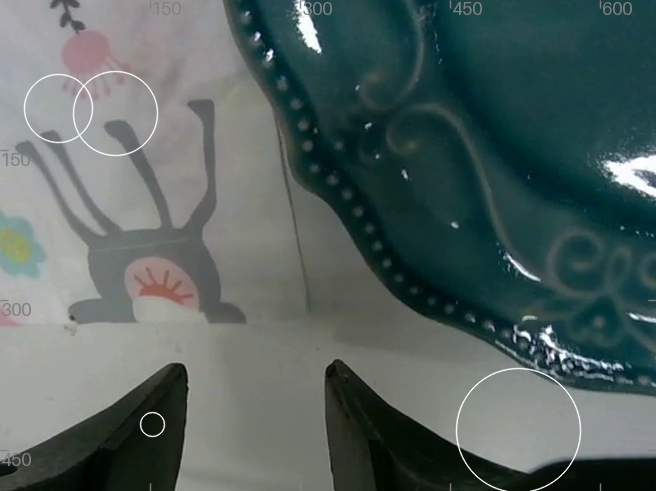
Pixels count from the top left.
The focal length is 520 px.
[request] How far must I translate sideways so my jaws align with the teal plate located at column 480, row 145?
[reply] 0.05 m right
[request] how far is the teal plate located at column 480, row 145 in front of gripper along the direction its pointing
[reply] 0.02 m
